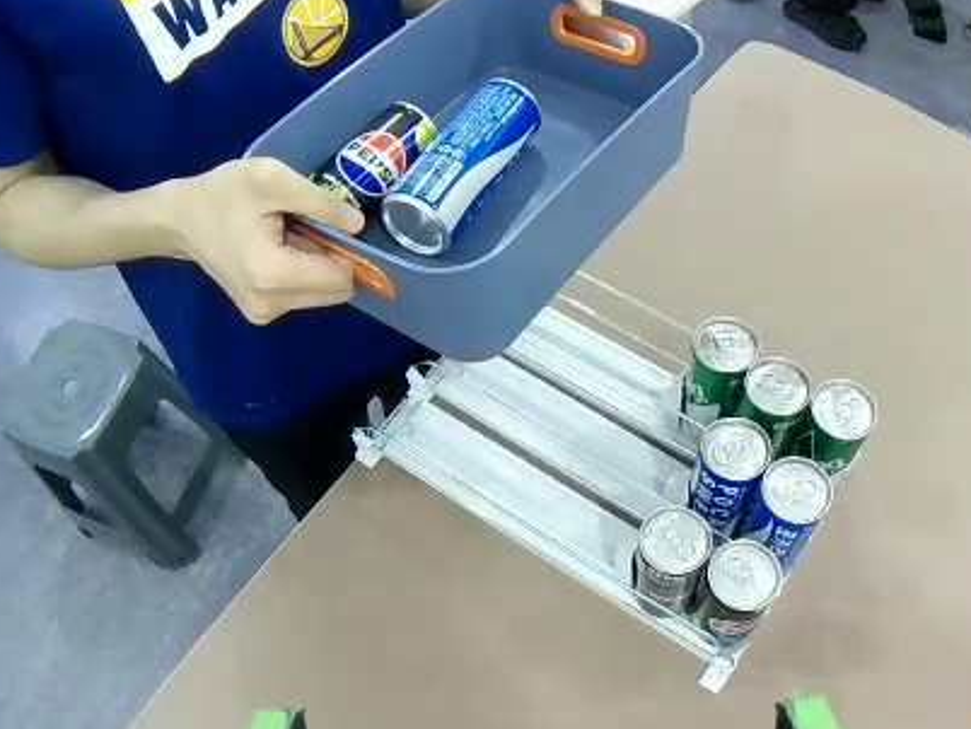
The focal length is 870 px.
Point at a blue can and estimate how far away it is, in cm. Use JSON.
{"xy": [462, 126], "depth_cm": 54.0}
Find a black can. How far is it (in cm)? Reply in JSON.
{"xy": [387, 146], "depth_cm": 53.5}
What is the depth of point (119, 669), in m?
1.571
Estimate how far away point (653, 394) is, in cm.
79.4
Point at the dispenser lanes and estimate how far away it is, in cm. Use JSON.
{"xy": [518, 428], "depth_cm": 78.3}
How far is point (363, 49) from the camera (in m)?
0.619
